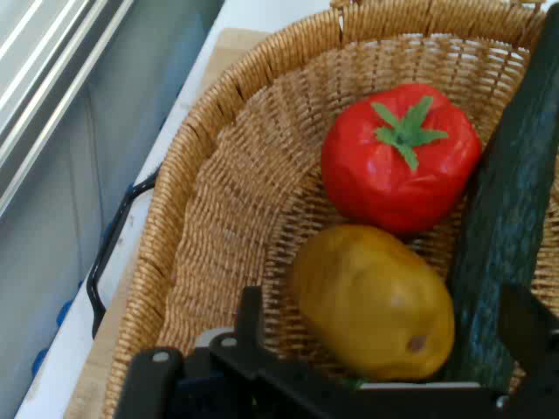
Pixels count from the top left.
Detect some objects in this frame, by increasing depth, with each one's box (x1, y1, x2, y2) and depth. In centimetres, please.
dark green cucumber: [445, 4, 559, 391], 23.1 cm
red tomato: [321, 84, 482, 236], 25.0 cm
brown wicker basket: [104, 0, 559, 417], 30.3 cm

